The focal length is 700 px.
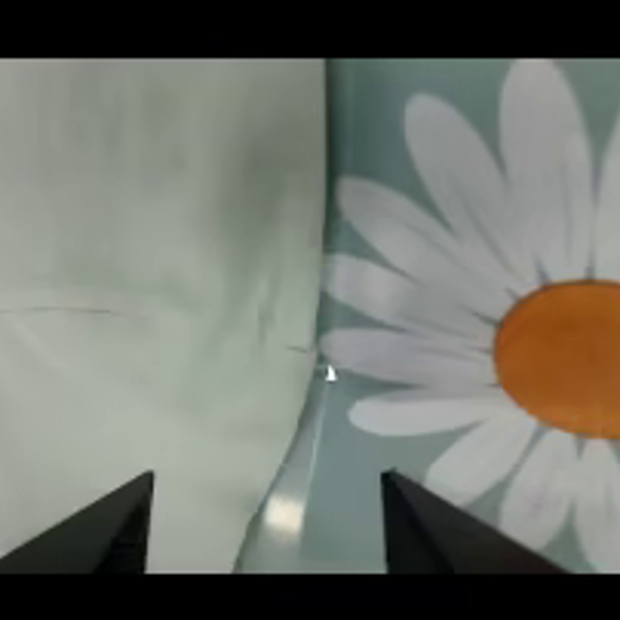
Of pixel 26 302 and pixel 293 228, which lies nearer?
pixel 293 228

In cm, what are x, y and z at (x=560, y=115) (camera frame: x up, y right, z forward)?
(3.5, 4.4, 13.2)

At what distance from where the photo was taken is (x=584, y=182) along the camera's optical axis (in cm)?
13.9

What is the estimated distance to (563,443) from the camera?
0.178 metres

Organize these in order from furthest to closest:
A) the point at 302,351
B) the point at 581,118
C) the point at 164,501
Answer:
the point at 164,501 > the point at 302,351 > the point at 581,118

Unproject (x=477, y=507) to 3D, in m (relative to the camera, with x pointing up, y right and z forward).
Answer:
(-0.057, 0.048, 0.204)

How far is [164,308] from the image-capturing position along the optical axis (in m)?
0.195

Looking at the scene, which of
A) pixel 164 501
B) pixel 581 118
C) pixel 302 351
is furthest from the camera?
pixel 164 501

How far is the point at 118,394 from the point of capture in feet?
0.752

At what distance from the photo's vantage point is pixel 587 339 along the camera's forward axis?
0.522 feet

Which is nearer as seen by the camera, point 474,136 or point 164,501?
point 474,136

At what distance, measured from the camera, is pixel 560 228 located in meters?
0.146

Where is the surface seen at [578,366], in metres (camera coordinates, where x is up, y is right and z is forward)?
(-0.013, 0.061, 0.164)

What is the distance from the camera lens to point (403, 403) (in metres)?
0.189

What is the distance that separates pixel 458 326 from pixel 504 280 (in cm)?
1.7

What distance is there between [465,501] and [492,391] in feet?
0.147

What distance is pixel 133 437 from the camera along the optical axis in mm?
239

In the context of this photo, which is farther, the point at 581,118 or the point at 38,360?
the point at 38,360

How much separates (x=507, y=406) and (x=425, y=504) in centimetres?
3.3

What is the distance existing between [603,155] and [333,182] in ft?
0.175

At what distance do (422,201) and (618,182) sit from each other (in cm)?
3.7

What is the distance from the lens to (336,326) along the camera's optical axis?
0.178 meters

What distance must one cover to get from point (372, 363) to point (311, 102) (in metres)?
0.069
